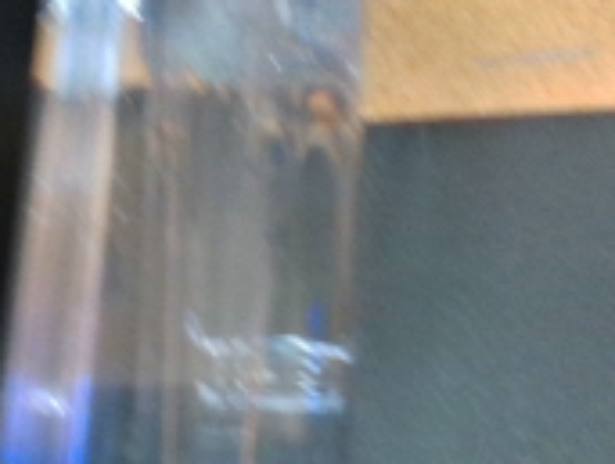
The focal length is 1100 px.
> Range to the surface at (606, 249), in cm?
44.4
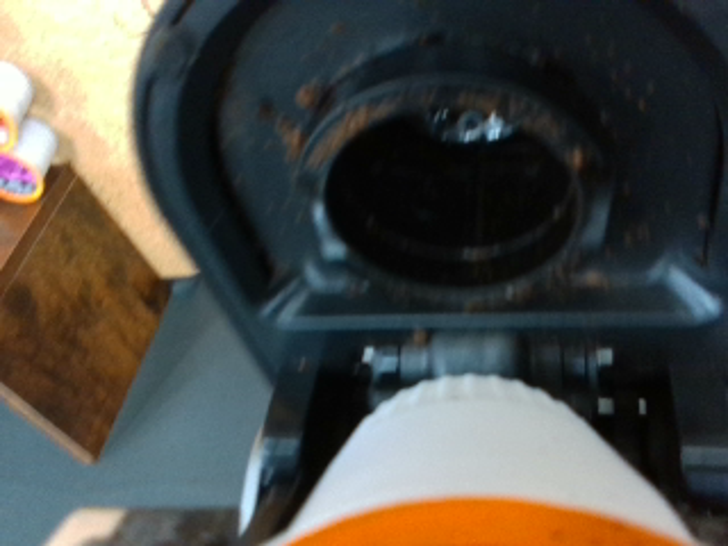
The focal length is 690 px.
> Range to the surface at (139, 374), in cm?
59.4
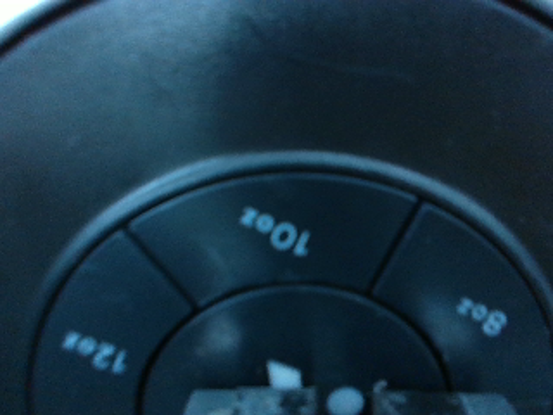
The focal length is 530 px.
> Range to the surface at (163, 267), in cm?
6.0
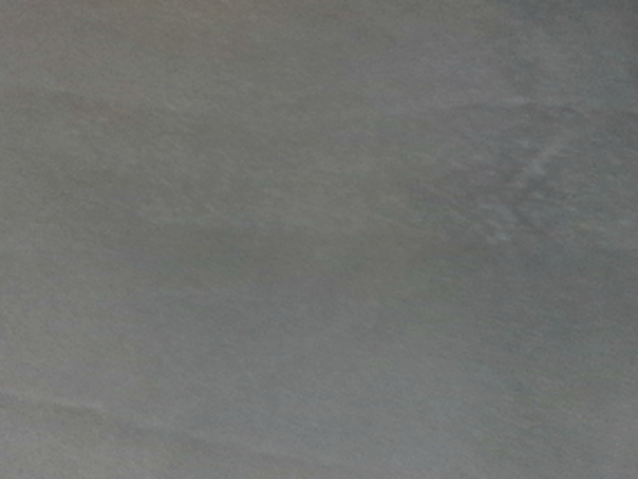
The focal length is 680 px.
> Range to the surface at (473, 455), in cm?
22.3
